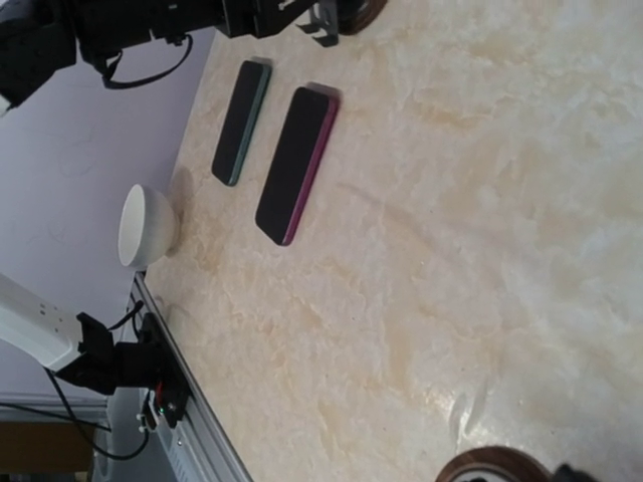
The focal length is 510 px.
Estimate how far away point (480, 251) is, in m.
0.307
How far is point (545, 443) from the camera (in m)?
0.252
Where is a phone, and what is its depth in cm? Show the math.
Position in the image: (253, 79)
Edges: (221, 181), (258, 63)
Size in pixels = sqrt((258 - 221)**2 + (181 - 63)**2) = 124 px
Physical size ~ 14.5 cm
Distance from the camera = focal length * physical size / size in pixels = 510 * 14.5 / 124 = 59.6 cm
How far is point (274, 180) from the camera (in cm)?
50.2
